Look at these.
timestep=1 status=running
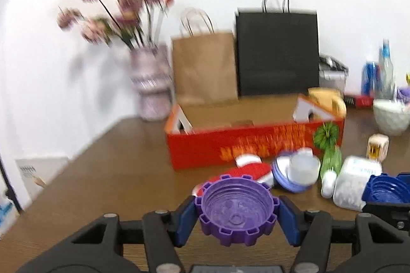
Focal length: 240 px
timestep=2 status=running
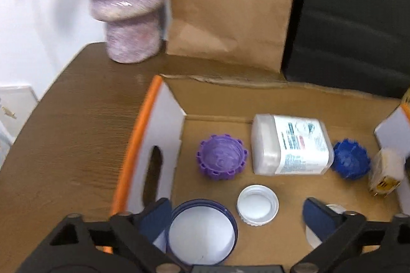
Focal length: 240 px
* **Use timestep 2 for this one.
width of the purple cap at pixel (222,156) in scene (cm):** 5.4
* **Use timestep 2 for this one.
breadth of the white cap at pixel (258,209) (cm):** 4.2
